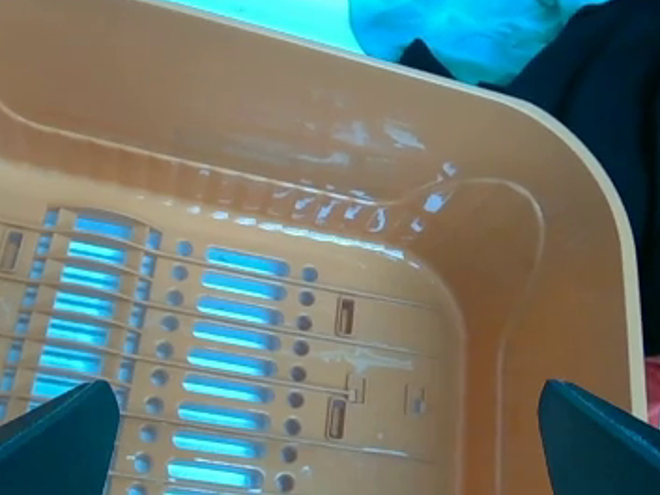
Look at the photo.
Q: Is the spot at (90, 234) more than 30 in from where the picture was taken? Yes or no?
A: no
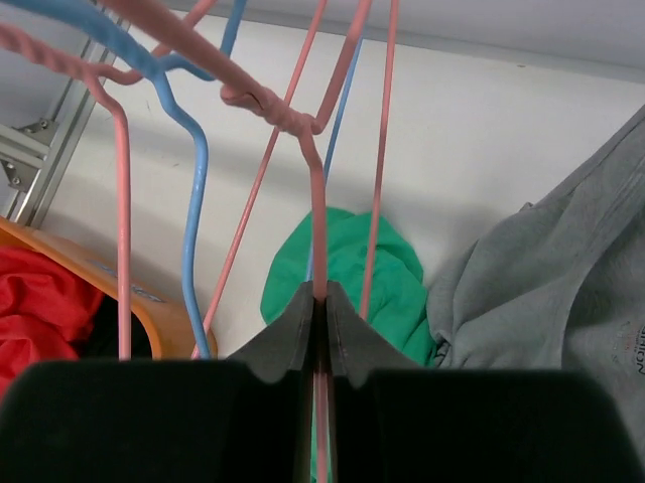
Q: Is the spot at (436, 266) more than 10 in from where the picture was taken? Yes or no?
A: yes
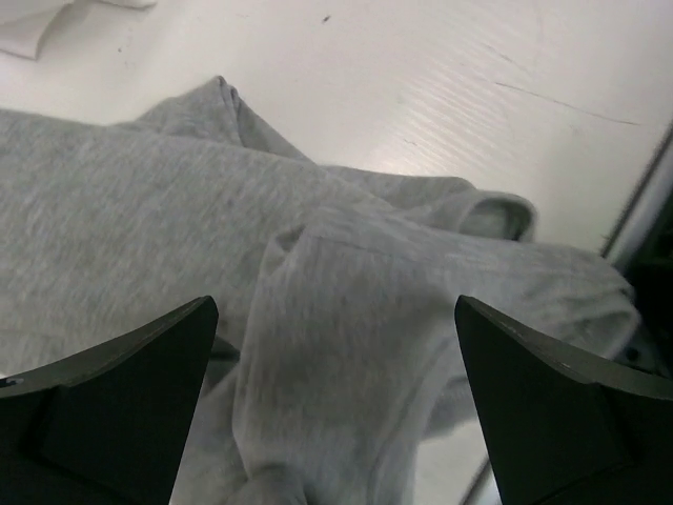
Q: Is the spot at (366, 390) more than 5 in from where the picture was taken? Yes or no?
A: yes
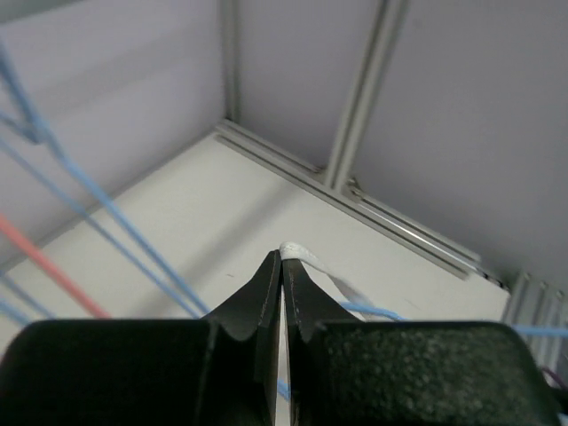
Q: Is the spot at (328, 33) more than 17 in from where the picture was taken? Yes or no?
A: yes
